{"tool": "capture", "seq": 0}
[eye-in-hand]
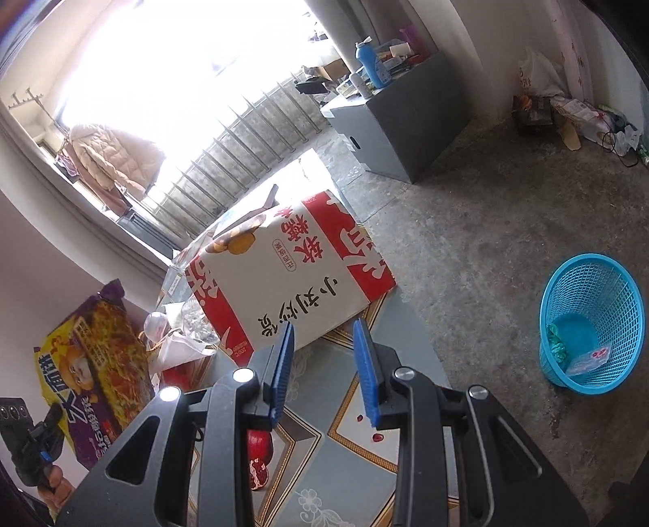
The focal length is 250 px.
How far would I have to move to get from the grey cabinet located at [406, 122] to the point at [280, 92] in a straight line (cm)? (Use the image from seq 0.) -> roughly 150.4 centimetres
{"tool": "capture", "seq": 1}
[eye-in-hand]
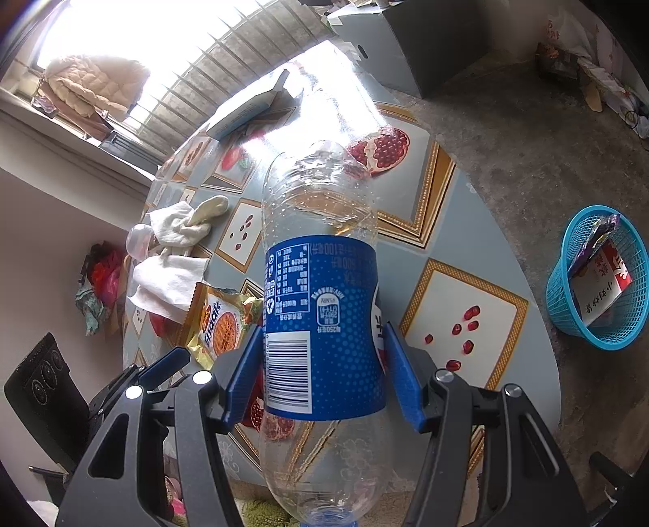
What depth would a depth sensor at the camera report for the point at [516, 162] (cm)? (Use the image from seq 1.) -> roughly 50.4 centimetres
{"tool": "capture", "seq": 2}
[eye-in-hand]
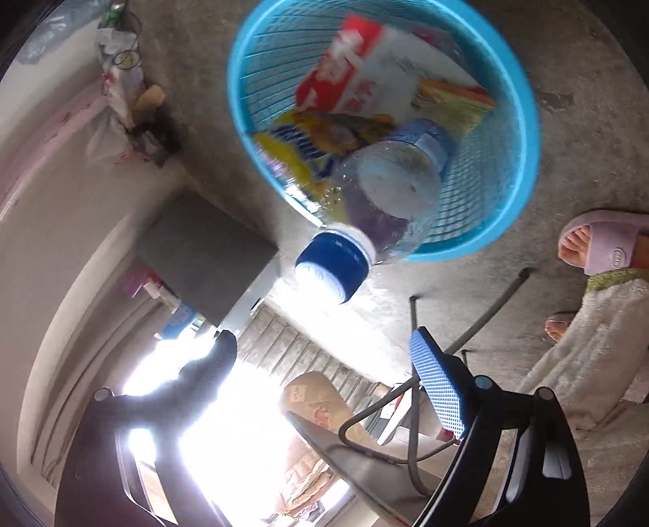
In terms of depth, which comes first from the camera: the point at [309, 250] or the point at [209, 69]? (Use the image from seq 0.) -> the point at [309, 250]
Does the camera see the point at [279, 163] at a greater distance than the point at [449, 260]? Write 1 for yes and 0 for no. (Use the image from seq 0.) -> 1
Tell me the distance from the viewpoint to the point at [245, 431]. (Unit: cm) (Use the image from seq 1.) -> roughly 16.8 centimetres
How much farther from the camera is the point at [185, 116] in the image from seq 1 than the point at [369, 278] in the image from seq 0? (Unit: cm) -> 153.6 centimetres
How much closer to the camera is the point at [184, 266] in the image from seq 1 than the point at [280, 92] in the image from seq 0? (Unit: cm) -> 146.8 centimetres
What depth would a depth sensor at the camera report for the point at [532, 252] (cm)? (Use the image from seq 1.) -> roughly 44.0 centimetres
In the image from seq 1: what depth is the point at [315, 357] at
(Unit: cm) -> roughly 9.2 centimetres
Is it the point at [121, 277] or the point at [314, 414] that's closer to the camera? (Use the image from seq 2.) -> the point at [314, 414]
